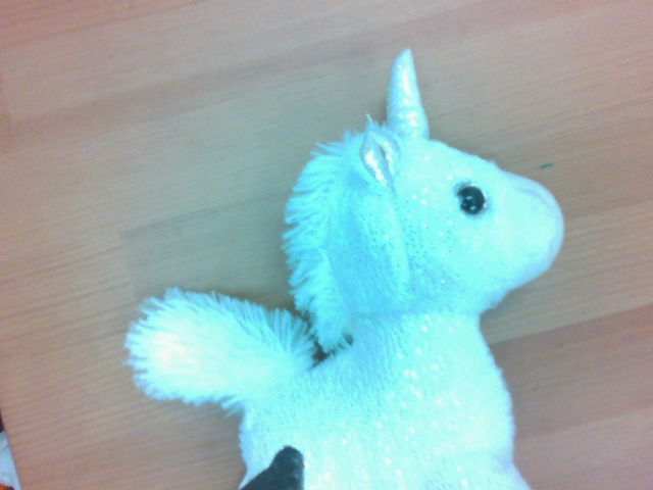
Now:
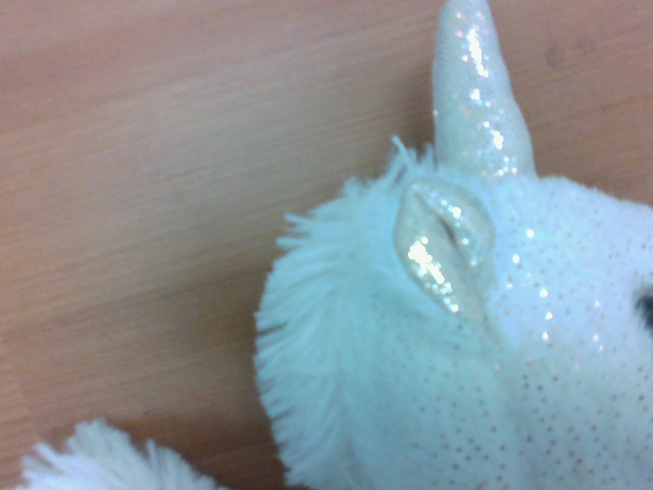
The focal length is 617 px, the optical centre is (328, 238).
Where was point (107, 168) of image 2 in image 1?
[184, 144]
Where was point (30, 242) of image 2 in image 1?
[141, 182]
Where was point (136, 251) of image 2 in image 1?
[196, 188]
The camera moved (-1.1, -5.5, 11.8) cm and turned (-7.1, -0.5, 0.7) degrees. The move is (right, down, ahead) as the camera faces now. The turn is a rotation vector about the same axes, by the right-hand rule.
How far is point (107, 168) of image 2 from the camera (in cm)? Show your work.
Same point in image 1: (184, 144)
Lens distortion: small
Corrected for the turn = (184, 144) rotated by (7.1, 0.5, -0.7) degrees = (184, 66)
Parallax in y = 66 - 168 = -102 px
Pixels from centre = 66 - 238 = -172 px
Depth = (focal length * move down - pixels from centre * move ahead) / parallax = (617 * (-5.5) - (-172) * 11.8) / (-102) = (-3393.5 - (-2029.6)) / (-102) = -1363.9 / (-102) = 13.4 cm
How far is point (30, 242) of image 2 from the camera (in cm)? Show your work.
Same point in image 1: (141, 182)
Lens distortion: small
Corrected for the turn = (141, 182) rotated by (7.1, 0.5, -0.7) degrees = (142, 106)
Parallax in y = 106 - 242 = -136 px
Pixels from centre = 106 - 238 = -132 px
Depth = (focal length * move down - pixels from centre * move ahead) / parallax = (617 * (-5.5) - (-132) * 11.8) / (-136) = (-3393.5 - (-1557.6)) / (-136) = -1835.9 / (-136) = 13.5 cm
